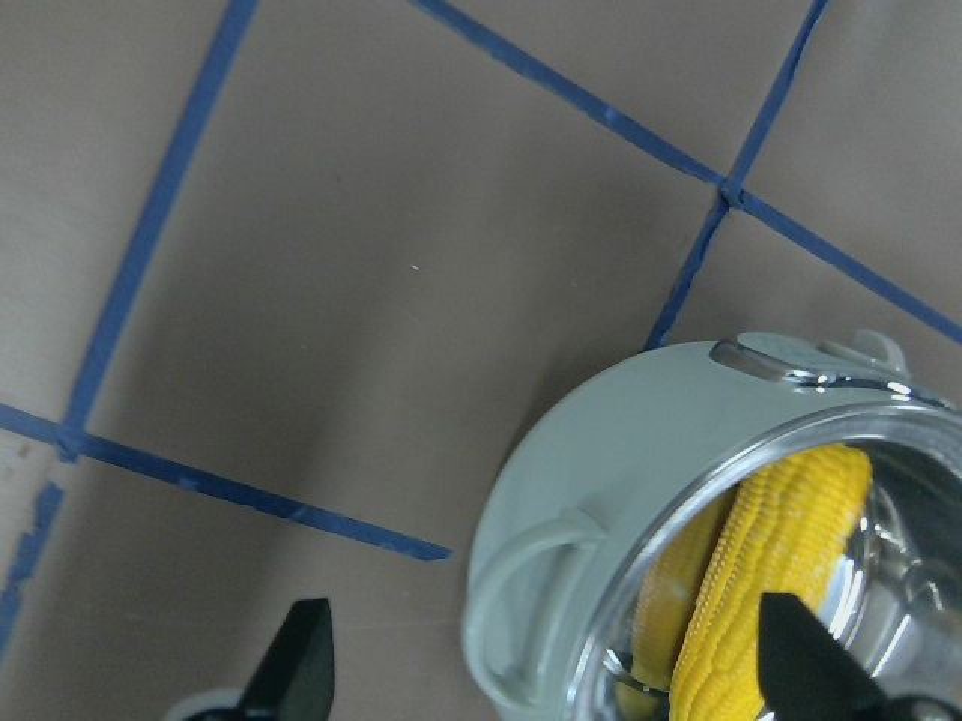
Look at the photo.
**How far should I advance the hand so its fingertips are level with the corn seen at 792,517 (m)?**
0.151 m

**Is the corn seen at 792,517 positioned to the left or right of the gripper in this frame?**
right

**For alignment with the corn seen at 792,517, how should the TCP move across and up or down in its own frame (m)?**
right 0.127 m, then down 0.029 m

